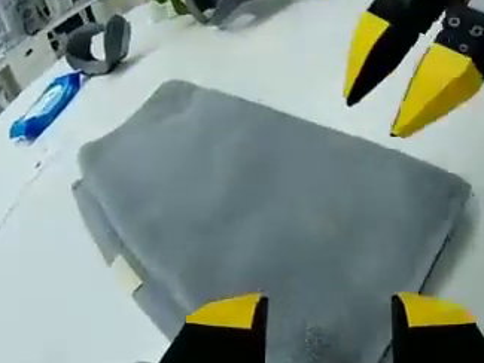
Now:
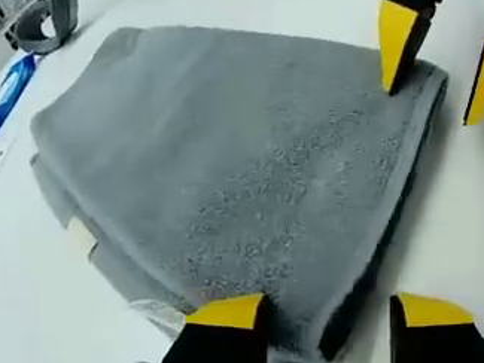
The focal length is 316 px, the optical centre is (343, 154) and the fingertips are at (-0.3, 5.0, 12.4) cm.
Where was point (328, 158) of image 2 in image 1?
[367, 239]
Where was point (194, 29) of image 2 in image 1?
[249, 103]
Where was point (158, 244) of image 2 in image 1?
[203, 292]
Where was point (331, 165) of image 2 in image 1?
[369, 245]
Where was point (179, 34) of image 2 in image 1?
[234, 105]
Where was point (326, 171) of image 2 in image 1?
[365, 250]
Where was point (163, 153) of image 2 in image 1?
[213, 215]
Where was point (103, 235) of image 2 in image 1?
[148, 277]
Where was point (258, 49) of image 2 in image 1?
[310, 138]
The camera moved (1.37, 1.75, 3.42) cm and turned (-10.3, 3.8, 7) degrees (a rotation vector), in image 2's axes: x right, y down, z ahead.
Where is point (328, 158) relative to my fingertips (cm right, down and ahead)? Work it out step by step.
Match in image 1: (367, 239)
Lens distortion: too large to triangulate
Depth ≈ 15.4 cm
Right of the camera = (x - centre x) * depth / focal length = (328 - 343) * 15.4 / 316 = -0.7 cm
Down from the camera = (y - centre y) * depth / focal length = (158 - 154) * 15.4 / 316 = 0.2 cm
Offset = (right, down, depth) - fingertips = (-0.7, 0.2, 15.4) - (-0.3, 5.0, 12.4) = (-0.4, -4.8, 3.0) cm
Between the fingers? no
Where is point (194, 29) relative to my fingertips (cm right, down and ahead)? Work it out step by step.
Match in image 1: (249, 103)
Lens distortion: too large to triangulate
Depth ≈ 24.0 cm
Right of the camera ≈ -13.1 cm
Down from the camera ≈ -11.0 cm
Offset = (right, down, depth) - fingertips = (-13.1, -11.0, 24.0) - (-0.3, 5.0, 12.4) = (-12.8, -16.0, 11.6) cm
Between the fingers? no
